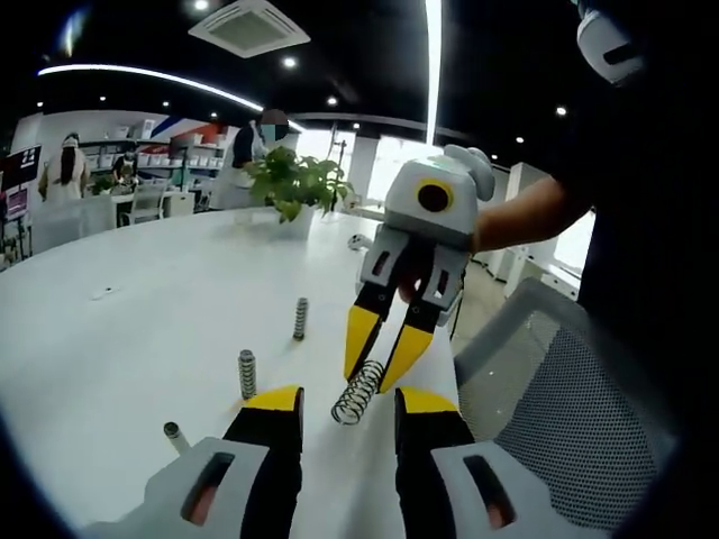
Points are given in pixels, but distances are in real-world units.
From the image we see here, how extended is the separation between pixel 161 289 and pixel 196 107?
18.558 feet

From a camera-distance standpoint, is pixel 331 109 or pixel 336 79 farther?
pixel 331 109

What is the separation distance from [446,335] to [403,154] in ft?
17.447

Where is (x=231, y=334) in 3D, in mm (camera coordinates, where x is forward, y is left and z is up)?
(276, 160, -72)

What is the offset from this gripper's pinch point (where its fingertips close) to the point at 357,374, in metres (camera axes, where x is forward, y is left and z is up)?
(0.027, 0.002, -0.002)

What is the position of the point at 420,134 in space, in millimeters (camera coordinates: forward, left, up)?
(4441, -1468, 3227)

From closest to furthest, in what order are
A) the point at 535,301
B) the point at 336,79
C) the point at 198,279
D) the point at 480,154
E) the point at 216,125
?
the point at 480,154 → the point at 535,301 → the point at 198,279 → the point at 336,79 → the point at 216,125

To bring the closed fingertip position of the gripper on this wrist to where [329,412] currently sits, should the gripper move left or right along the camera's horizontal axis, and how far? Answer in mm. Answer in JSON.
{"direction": "left", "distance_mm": 27}

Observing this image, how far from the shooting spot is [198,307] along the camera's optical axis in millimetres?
311

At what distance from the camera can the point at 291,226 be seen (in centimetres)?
79.8

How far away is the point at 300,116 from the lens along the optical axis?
14.680 ft

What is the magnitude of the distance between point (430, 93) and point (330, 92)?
223.8cm

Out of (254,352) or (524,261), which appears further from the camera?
(524,261)

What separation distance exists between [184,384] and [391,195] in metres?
0.265

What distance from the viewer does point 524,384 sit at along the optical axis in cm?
21.7

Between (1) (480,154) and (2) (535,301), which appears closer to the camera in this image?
(1) (480,154)

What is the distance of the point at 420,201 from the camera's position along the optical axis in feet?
0.544

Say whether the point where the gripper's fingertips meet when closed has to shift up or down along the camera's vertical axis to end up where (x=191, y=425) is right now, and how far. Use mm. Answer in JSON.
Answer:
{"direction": "down", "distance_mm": 68}

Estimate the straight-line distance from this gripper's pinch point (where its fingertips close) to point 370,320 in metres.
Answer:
0.051

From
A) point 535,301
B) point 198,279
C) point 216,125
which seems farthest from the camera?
point 216,125

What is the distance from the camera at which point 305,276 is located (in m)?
0.512

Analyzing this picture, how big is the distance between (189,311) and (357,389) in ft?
0.964

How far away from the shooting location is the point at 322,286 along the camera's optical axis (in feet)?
1.572

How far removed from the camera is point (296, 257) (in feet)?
2.047

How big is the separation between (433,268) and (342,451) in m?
0.170

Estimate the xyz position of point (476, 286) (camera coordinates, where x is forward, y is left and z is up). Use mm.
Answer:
(3573, -2021, -128)

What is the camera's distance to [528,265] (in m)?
2.934
